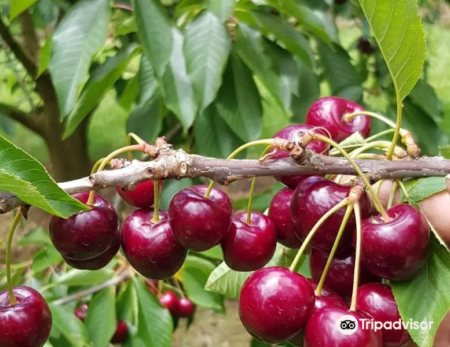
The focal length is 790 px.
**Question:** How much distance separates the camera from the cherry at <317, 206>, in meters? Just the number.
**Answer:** 0.301

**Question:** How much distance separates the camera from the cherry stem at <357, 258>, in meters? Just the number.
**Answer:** 0.285

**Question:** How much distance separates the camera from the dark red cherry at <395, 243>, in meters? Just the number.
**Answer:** 0.285

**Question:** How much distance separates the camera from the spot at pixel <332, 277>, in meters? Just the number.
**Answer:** 0.316

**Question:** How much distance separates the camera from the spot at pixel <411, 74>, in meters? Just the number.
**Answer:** 0.298

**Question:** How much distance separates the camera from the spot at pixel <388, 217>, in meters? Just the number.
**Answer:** 0.296

